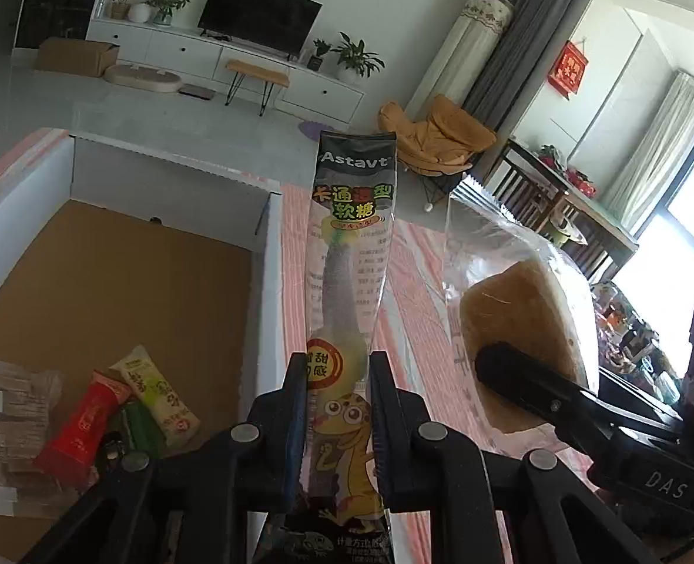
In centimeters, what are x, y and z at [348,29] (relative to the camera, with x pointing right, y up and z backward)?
(2.3, 198.0, -233.9)

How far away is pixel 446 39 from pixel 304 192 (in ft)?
8.712

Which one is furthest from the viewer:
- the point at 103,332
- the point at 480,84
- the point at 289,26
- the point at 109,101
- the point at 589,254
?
the point at 589,254

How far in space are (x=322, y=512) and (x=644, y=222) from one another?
3.806 meters

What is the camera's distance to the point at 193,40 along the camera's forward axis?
2.033 meters

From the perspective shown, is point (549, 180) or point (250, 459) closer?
point (250, 459)

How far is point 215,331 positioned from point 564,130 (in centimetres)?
307.0

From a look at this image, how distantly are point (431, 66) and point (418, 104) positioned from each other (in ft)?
1.153

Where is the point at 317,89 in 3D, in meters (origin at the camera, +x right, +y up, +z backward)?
(-0.220, 1.492, -2.515)

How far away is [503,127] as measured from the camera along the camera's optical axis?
7.812 feet

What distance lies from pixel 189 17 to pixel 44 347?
9.435 ft

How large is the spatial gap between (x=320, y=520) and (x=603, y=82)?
3406 millimetres

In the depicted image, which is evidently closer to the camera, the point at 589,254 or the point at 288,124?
the point at 288,124

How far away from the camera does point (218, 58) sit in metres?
2.177

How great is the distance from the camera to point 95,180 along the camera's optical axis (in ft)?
1.206

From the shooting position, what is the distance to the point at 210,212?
42.7 cm

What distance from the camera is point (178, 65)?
212.5cm

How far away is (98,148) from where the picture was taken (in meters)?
0.343

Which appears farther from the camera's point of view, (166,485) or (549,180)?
(549,180)

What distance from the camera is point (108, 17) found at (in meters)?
1.753

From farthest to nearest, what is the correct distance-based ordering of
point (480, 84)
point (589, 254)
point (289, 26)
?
point (589, 254) → point (480, 84) → point (289, 26)

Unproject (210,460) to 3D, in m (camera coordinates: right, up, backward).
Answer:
(-0.030, -0.039, -0.068)

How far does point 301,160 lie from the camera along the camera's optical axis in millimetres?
2085
